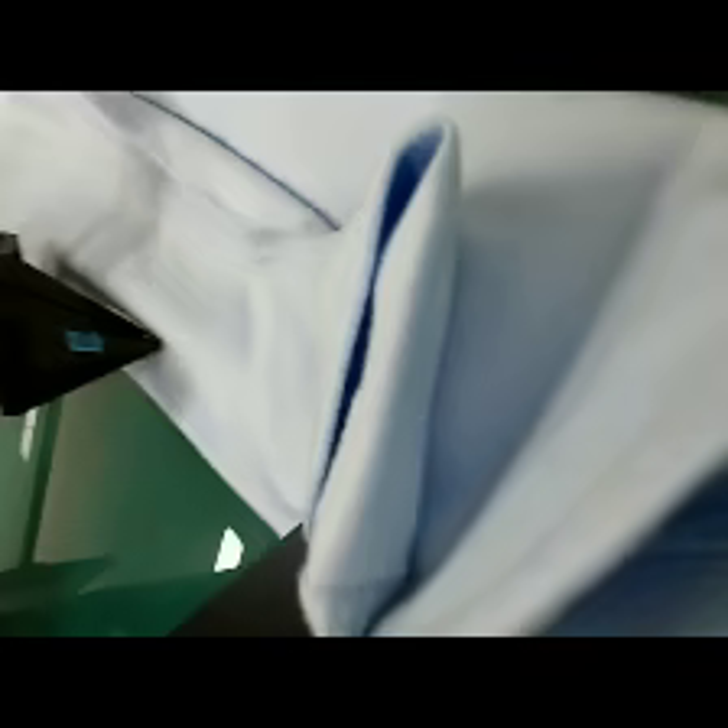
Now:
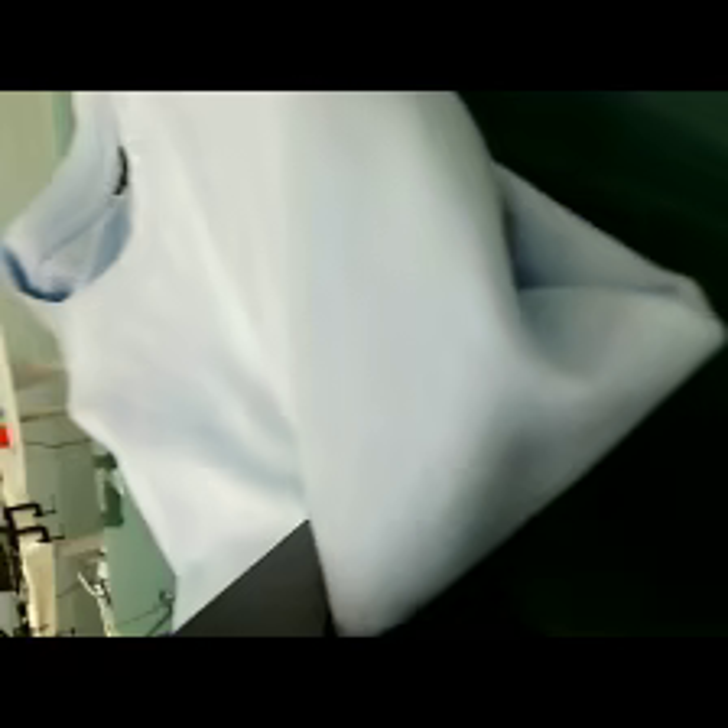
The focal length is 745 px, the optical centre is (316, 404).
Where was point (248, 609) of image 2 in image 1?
on the gripper
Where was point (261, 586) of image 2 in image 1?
on the gripper
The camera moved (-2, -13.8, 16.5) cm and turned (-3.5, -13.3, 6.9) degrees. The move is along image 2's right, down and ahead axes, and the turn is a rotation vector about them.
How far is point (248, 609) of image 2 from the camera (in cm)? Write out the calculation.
In image 1: it moves with the camera, so can't triangulate
Depth by eye ≈ 11.1 cm
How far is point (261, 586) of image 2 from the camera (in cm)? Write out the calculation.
In image 1: it moves with the camera, so can't triangulate
Depth by eye ≈ 11.8 cm
